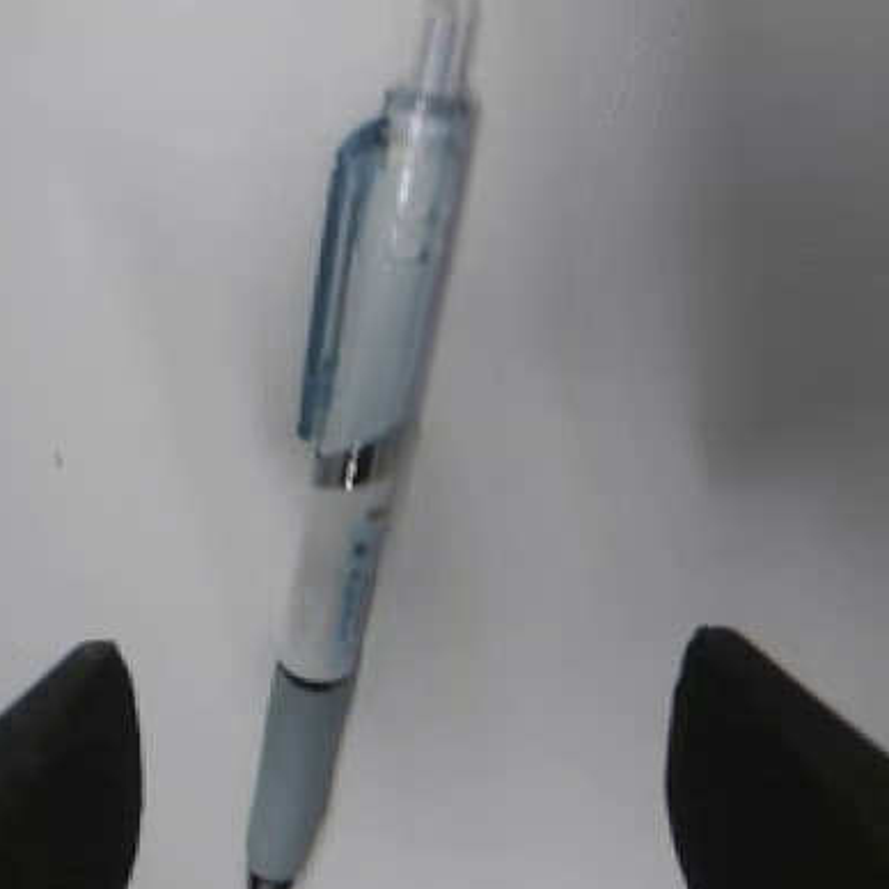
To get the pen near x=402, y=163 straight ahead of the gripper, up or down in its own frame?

Up.

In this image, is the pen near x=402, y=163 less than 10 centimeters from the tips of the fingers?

Yep.

